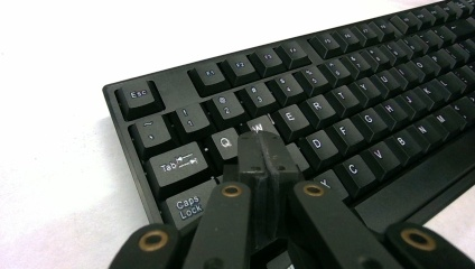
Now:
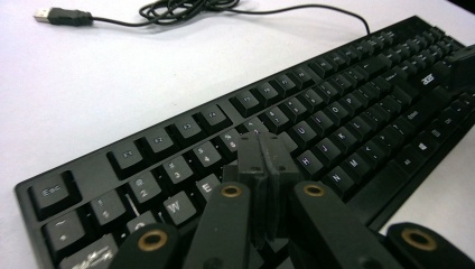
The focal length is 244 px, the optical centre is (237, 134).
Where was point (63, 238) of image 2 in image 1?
[151, 137]
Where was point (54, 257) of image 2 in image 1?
[142, 154]
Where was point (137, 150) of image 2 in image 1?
[219, 71]
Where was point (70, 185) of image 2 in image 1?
[154, 93]
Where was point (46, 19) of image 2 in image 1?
out of view
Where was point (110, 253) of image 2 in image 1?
[196, 160]
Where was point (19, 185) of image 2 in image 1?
[106, 87]
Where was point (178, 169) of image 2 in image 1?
[261, 94]
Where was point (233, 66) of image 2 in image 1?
[304, 16]
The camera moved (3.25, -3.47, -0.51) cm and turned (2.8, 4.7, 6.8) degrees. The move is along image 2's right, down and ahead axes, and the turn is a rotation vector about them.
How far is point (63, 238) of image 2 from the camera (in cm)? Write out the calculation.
In image 1: (151, 137)
Lens distortion: small
Without the rotation = (151, 137) rotated by (-2.8, -4.7, -6.8) degrees = (129, 161)
Shift in y = 161 − 238 = -77 px
Pixels from centre = 161 − 134 = 27 px
Depth = (focal length × move down − pixels from centre × move ahead) / shift = (244 × (-3.47) − 27 × (-0.51)) / (-77) = (-846.68 − (-13.77)) / (-77) = -832.91 / (-77) = 10.8 cm
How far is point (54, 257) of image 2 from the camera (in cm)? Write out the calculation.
In image 1: (142, 154)
Lens distortion: small
Without the rotation = (142, 154) rotated by (-2.8, -4.7, -6.8) degrees = (121, 180)
Shift in y = 180 − 257 = -77 px
Pixels from centre = 180 − 134 = 46 px
Depth = (focal length × move down − pixels from centre × move ahead) / shift = (244 × (-3.47) − 46 × (-0.51)) / (-77) = (-846.68 − (-23.46)) / (-77) = -823.22 / (-77) = 10.7 cm
